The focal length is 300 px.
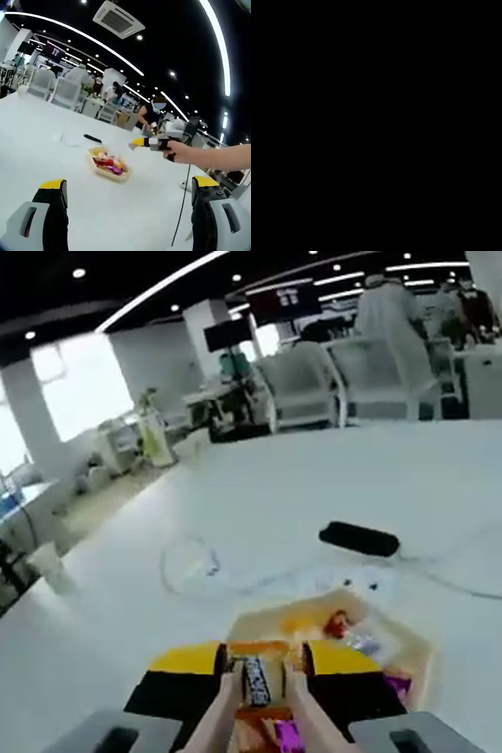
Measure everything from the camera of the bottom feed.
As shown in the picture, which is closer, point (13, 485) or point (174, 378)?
point (13, 485)

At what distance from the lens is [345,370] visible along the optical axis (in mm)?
1504

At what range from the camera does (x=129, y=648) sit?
34.5 centimetres

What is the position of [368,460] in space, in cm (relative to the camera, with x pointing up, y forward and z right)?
(8.8, 59.9, 24.6)

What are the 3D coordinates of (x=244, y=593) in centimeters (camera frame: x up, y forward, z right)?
(-11.8, 37.9, -1.0)

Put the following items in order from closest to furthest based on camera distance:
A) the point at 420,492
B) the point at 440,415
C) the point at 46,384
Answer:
the point at 420,492 < the point at 440,415 < the point at 46,384

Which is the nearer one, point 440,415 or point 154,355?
point 440,415

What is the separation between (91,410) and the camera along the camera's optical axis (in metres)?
4.403

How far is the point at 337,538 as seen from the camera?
0.397m

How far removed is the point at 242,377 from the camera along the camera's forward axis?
375.7cm

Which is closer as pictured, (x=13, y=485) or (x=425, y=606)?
(x=425, y=606)

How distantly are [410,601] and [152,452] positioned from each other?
13.133ft

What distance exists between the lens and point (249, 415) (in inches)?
157.80

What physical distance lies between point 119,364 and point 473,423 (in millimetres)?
5522

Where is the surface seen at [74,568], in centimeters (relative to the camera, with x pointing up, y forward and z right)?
(-15.0, 59.0, -39.8)

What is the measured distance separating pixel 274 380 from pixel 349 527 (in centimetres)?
177.1

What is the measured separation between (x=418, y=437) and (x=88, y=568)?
0.807 meters

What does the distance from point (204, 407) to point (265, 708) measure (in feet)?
12.366

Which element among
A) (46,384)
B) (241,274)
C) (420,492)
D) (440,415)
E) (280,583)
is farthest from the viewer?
(241,274)

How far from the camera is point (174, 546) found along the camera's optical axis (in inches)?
21.37

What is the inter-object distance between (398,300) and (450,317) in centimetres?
135.3

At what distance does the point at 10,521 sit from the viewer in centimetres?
160.2

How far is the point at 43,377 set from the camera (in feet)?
12.055
